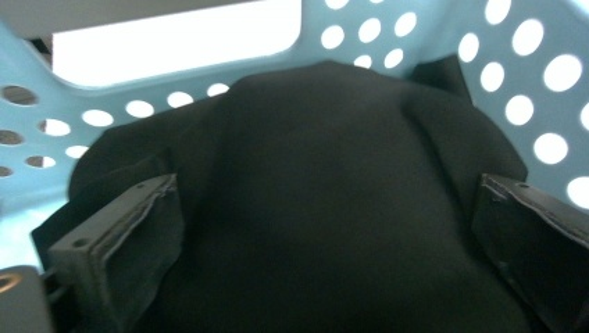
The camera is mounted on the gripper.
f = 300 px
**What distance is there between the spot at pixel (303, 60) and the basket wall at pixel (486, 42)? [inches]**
2.5

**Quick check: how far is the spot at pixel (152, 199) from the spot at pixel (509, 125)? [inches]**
4.1

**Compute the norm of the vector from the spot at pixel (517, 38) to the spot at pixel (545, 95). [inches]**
0.8

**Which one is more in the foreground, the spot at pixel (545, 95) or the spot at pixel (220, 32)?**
spot at pixel (545, 95)

